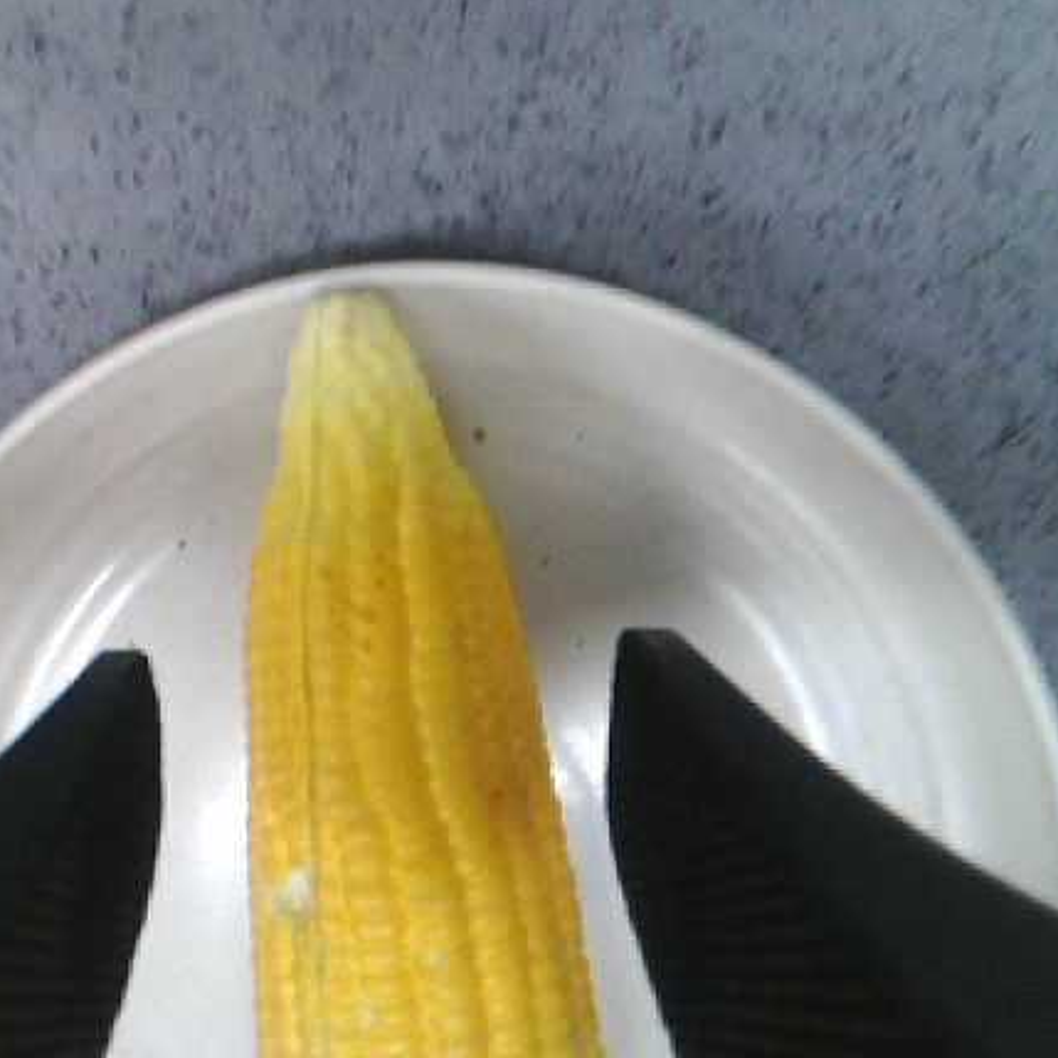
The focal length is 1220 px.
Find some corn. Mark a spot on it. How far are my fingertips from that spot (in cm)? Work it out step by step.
Where the fingertips would meet: at (385, 722), depth ~ 12.0 cm
Corn: at (413, 879), depth ~ 15.3 cm
Forward = object depth - fingertip depth = 15.3 - 12.0 = 3.3 cm
Right of the fingertips ~ 0.4 cm
Down from the fingertips ~ 2.8 cm
Straight-line distance = sqrt(forward**2 + right**2 + down**2) = sqrt(3.3**2 + 0.4**2 + 2.8**2) = 4.3 cm
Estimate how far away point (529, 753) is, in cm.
16.8
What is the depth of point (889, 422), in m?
0.221
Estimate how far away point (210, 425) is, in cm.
20.7
